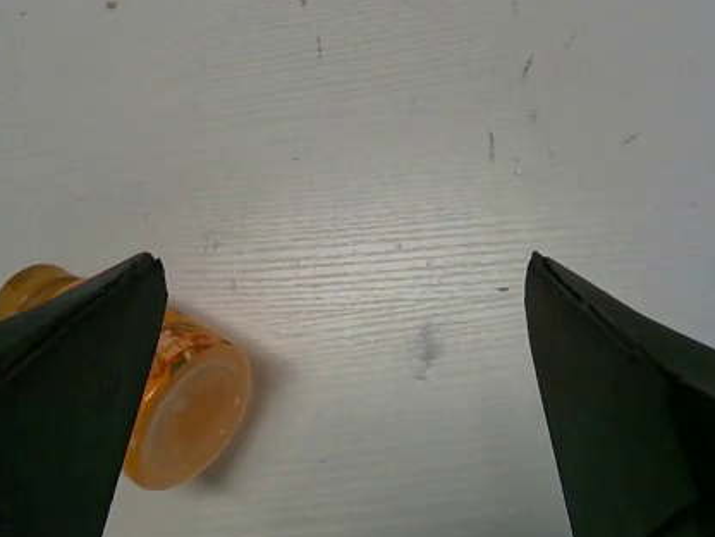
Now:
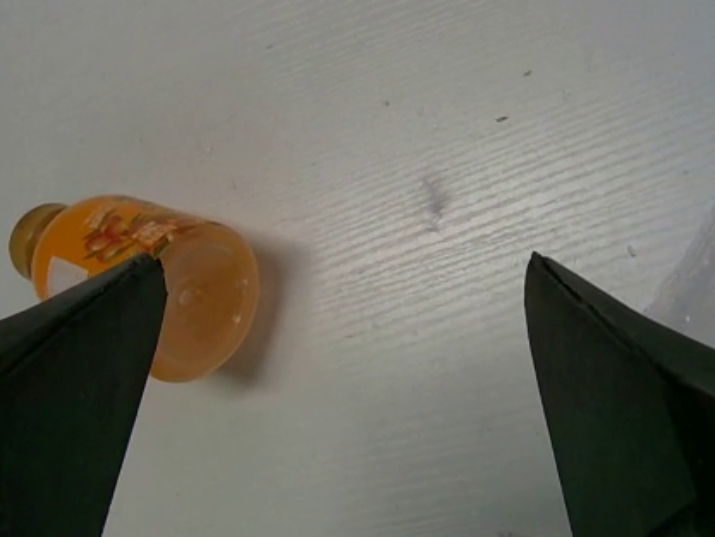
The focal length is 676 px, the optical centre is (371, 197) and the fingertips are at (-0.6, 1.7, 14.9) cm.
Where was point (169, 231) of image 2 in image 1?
[186, 347]
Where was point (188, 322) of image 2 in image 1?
[176, 428]
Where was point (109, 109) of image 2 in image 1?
[118, 175]
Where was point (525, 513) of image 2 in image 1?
out of view
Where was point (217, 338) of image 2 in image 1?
[197, 442]
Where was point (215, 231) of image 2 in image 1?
[227, 352]
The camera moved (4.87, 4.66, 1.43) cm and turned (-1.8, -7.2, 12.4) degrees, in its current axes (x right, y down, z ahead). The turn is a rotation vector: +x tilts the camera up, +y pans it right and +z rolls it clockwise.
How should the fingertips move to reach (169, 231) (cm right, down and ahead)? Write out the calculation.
Same point in image 1: (186, 347)
Lens distortion: small
With the camera's turn undone = (186, 347) rotated by (1.8, 7.2, -12.4) degrees = (308, 348)
Parallax in x = 308 - 169 = 139 px
Pixels from centre = 308 - 371 = -63 px
Depth = (focal length · move right - pixels from centre · move ahead) / parallax = (676 · 4.87 - (-63) · 1.43) / 139 = (3292.12 - (-90.09)) / 139 = 3382.21 / 139 = 24.3 cm
Right of the camera = (x - centre x) · depth / focal length = (169 - 371) · 24.3 / 676 = -7.3 cm
Down from the camera = (y - centre y) · depth / focal length = (231 - 197) · 24.3 / 676 = 1.2 cm
From the fingertips = (right, down, depth) - fingertips = (-7.3, 1.2, 24.3) - (-0.6, 1.7, 14.9) = (-6.7, -0.5, 9.4) cm
Would closing now pinch that exact spot? no
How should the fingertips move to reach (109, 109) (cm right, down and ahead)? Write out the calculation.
Same point in image 1: (118, 175)
Lens distortion: small
With the camera's turn undone = (118, 175) rotated by (1.8, 7.2, -12.4) degrees = (209, 199)
Parallax in x = 209 - 109 = 100 px
Pixels from centre = 209 - 371 = -162 px
Depth = (focal length · move right - pixels from centre · move ahead) / parallax = (676 · 4.87 - (-162) · 1.43) / 100 = (3292.12 - (-231.66)) / 100 = 3523.78 / 100 = 35.2 cm
Right of the camera ≈ -13.8 cm
Down from the camera ≈ -4.6 cm
From the fingertips = (right, down, depth) - fingertips = (-13.8, -4.6, 35.2) - (-0.6, 1.7, 14.9) = (-13.2, -6.3, 20.3) cm
Would closing now pinch that exact spot? no
